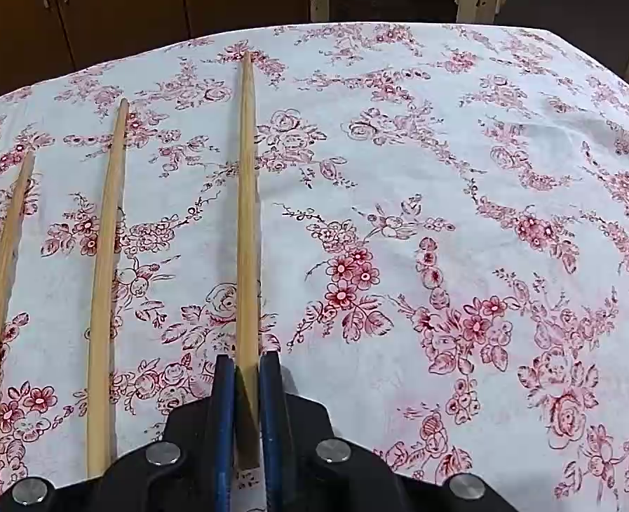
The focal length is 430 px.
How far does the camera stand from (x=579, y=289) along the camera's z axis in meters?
0.16

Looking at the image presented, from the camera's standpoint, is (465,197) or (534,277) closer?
(534,277)

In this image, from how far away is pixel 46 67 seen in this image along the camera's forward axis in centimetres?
107.2

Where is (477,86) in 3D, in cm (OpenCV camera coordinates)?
(12.1, -12.0, 28.1)

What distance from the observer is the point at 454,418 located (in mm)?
126

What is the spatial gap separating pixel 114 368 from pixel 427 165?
0.553ft

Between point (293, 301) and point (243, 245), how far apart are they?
3.1cm

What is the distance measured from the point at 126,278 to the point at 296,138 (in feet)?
0.37

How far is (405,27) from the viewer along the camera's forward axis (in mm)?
347

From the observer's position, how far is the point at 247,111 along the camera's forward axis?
0.23 meters

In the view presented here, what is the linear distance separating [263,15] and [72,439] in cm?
145.1

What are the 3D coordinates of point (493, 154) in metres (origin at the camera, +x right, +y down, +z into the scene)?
(0.101, -0.055, 0.223)

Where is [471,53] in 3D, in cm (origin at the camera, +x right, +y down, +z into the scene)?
(14.0, -17.1, 32.7)

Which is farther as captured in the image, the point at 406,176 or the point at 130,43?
the point at 130,43

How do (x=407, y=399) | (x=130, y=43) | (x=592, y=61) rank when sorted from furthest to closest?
1. (x=130, y=43)
2. (x=592, y=61)
3. (x=407, y=399)

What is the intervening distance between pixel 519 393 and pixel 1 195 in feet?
0.82

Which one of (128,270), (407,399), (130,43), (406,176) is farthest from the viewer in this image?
(130,43)

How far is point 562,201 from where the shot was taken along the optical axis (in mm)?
202

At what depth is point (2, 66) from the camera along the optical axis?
0.99 metres

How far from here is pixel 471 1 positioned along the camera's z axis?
2.064 ft

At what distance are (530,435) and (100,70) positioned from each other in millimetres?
338

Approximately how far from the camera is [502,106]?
0.27 meters

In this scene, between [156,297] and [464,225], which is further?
[464,225]
